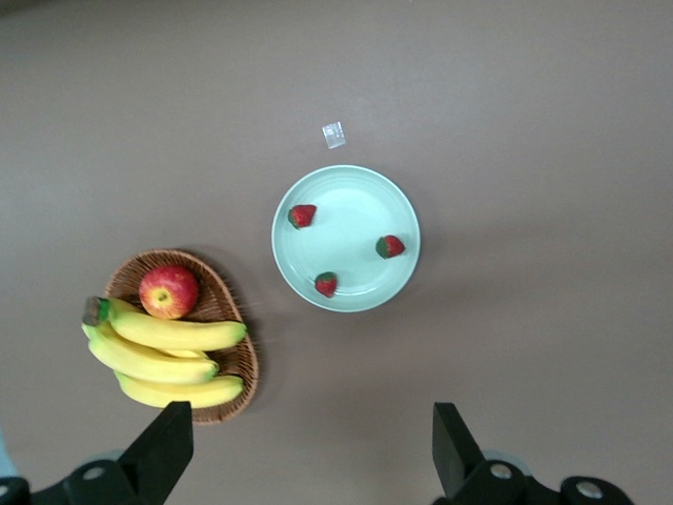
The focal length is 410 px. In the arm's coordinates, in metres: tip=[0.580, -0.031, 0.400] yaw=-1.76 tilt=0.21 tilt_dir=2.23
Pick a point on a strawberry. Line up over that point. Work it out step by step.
Strawberry: at (389, 246)
Going straight down, the gripper lands at: (373, 230)
Error right in the image ≈ 0.023 m
Error up in the image ≈ -0.014 m
Image right, in the arm's axes = (cos(yaw), sin(yaw)) = (cos(-1.76), sin(-1.76)) = (-0.188, -0.982)
Image up, in the arm's axes = (-sin(yaw), cos(yaw)) = (0.982, -0.188)
Move = error right × image right + error up × image up = 0.023 × (-0.188, -0.982) + (-0.014) × (0.982, -0.188) = (-0.018, -0.020) m
Goal = tip + move = (0.580, -0.031) + (-0.018, -0.020) = (0.562, -0.051) m
Length of the move = √((-0.018)² + (-0.020)²) = 0.027 m
Lined up to begin with (within 0.02 m)? 0.027 ≥ 0.02, so no
